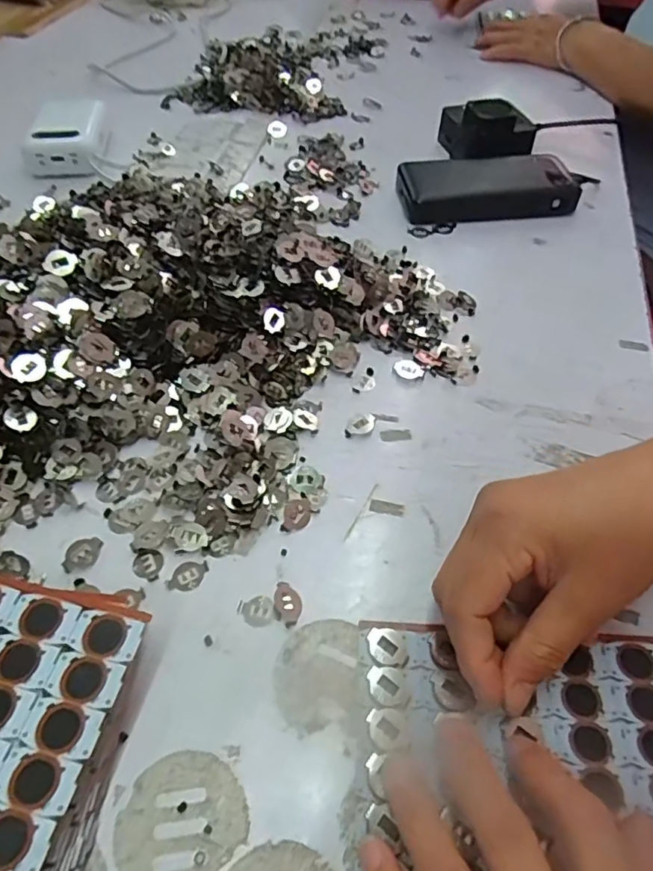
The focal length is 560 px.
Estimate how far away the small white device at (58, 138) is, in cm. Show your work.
Opposite edges: (23, 142), (100, 142)
True span ≈ 7.6 cm
Span in pixels = 100 - 23 = 77 px
Depth = focal length · true span / span in pixels = 560 · 7.6 / 77 = 55.3 cm
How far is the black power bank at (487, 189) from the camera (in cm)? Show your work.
Opposite edges: (397, 195), (580, 184)
True span ≈ 16.8 cm
Span in pixels = √((580 - 397)² + (195 - 184)²) = 183 px
Depth = focal length · true span / span in pixels = 560 · 16.8 / 183 = 51.4 cm
